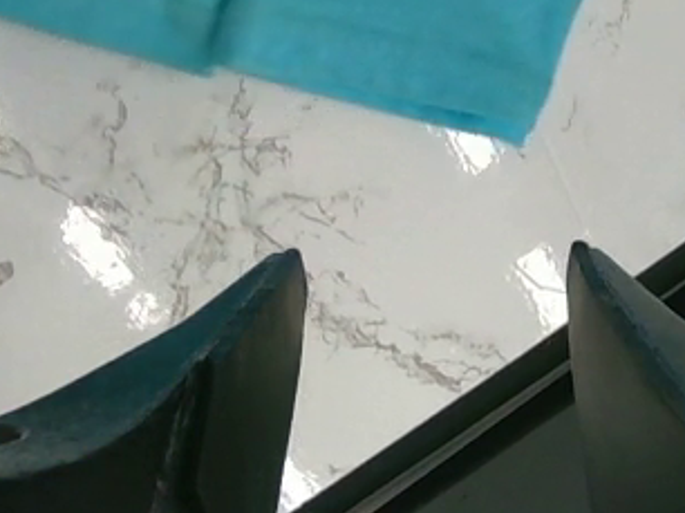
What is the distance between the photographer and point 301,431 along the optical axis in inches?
12.85

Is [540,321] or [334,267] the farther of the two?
[540,321]

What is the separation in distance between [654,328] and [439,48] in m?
0.19

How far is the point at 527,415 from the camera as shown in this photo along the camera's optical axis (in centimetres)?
35.7

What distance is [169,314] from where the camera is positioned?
0.957 ft

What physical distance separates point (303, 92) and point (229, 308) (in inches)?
6.40

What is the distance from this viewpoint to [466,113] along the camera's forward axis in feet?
0.94

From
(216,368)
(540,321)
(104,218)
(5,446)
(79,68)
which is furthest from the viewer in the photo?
(540,321)

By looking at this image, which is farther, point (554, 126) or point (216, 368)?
point (554, 126)

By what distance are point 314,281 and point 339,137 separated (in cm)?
5.1

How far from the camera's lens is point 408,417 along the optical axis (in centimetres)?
33.8

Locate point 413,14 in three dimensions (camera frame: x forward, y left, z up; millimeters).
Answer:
(267, -22, 75)

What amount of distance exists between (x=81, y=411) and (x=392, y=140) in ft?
0.69

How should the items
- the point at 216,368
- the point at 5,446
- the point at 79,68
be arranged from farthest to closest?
the point at 79,68
the point at 216,368
the point at 5,446

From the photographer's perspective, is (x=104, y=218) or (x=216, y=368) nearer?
(x=216, y=368)

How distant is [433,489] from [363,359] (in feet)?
0.24

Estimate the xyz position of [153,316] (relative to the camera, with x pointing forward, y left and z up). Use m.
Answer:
(0.291, 0.059, -0.018)

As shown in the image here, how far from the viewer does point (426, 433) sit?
0.35 m

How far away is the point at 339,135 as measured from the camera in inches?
11.05

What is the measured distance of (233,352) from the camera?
0.10m

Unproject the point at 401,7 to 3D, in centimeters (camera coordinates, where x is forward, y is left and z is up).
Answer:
(26.6, -1.8, 7.7)

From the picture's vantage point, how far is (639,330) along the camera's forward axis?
104 millimetres
